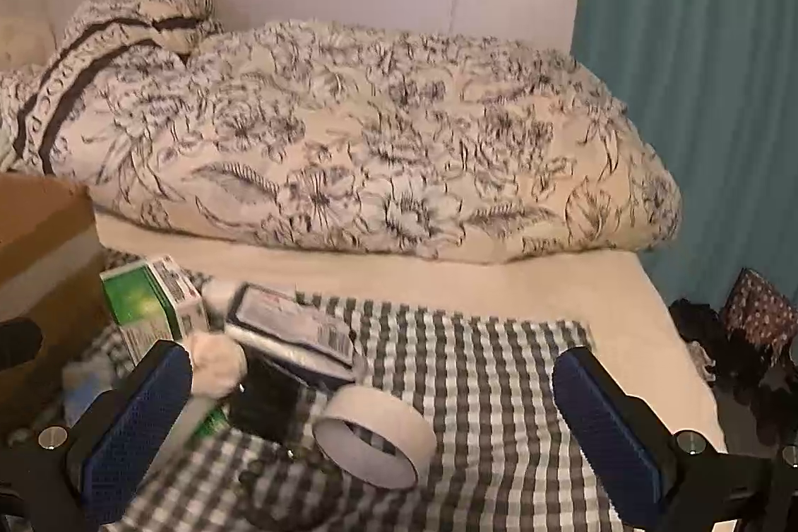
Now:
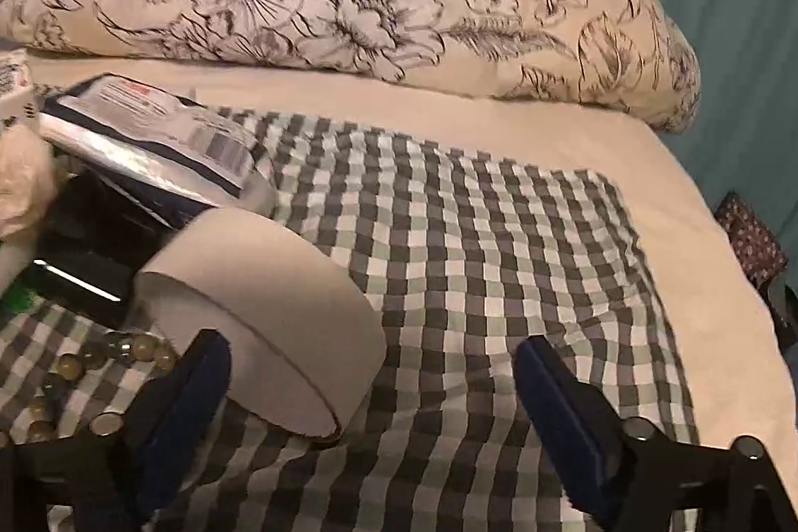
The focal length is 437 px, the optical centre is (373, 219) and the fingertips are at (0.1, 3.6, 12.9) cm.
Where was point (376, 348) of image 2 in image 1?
[432, 444]
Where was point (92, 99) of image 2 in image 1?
[250, 311]
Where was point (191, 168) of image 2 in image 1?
[323, 355]
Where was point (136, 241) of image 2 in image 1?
[287, 394]
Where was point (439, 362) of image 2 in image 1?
[465, 449]
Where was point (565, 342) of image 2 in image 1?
[536, 434]
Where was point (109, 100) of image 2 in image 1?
[259, 309]
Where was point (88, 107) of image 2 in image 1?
[253, 318]
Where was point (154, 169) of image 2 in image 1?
[303, 358]
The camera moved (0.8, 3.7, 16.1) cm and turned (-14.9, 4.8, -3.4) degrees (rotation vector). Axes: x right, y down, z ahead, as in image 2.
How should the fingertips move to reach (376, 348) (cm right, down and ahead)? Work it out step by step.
Same point in image 1: (432, 444)
Lens distortion: too large to triangulate
Depth ≈ 12.5 cm
Right of the camera = (x - centre x) · depth / focal length = (376 - 373) · 12.5 / 437 = 0.1 cm
Down from the camera = (y - centre y) · depth / focal length = (348 - 219) · 12.5 / 437 = 3.7 cm
Offset = (right, down, depth) - fingertips = (0.1, 3.7, 12.5) - (0.1, 3.6, 12.9) = (0.0, 0.1, -0.4) cm
Would closing now pinch that exact spot? yes
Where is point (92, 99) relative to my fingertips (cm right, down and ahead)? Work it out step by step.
Same point in image 1: (250, 311)
Lens distortion: too large to triangulate
Depth ≈ 17.1 cm
Right of the camera ≈ -13.4 cm
Down from the camera ≈ -5.7 cm
Offset = (right, down, depth) - fingertips = (-13.4, -5.7, 17.1) - (0.1, 3.6, 12.9) = (-13.5, -9.3, 4.2) cm
Would closing now pinch that exact spot? no
